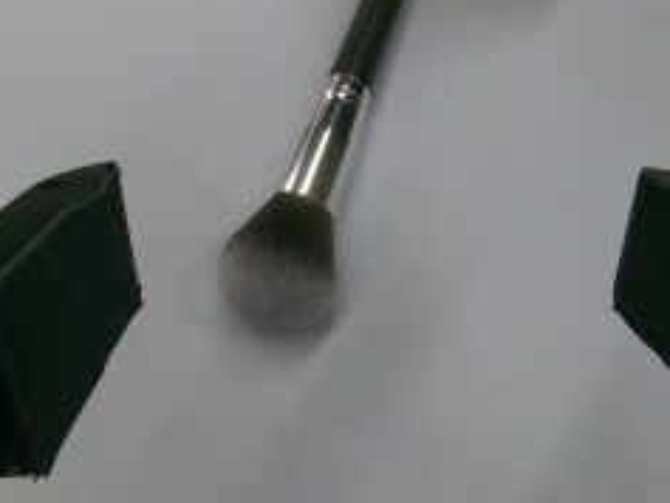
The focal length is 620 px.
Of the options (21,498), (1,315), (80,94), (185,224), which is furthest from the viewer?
(80,94)

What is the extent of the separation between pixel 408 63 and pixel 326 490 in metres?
0.15

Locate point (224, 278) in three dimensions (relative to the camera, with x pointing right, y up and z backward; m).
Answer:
(-0.031, -0.008, -0.173)

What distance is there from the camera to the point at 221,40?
9.33 inches

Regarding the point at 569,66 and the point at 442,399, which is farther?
the point at 569,66

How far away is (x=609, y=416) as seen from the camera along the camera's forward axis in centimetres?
17.3

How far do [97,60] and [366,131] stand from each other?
0.349 ft

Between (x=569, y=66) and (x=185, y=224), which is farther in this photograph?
(x=569, y=66)

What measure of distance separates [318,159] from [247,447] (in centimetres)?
9.1

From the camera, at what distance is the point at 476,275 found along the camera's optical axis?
0.19m

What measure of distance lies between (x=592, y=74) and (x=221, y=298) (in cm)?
15.8

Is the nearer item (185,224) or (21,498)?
(21,498)

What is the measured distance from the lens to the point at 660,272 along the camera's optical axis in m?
0.09

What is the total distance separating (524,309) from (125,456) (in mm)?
124

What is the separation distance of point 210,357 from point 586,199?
0.435 ft

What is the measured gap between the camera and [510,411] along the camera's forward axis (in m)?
0.17

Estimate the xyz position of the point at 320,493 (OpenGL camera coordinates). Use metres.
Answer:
(-0.004, -0.066, -0.166)

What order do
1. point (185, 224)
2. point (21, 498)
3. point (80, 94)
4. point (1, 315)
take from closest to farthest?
point (1, 315)
point (21, 498)
point (185, 224)
point (80, 94)

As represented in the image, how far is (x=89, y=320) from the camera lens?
0.09 m

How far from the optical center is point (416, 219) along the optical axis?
0.20m

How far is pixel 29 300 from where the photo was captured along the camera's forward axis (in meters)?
0.07

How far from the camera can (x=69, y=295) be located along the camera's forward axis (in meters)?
0.08

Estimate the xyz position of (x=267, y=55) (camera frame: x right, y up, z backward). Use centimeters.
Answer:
(-2.6, 7.4, -23.4)
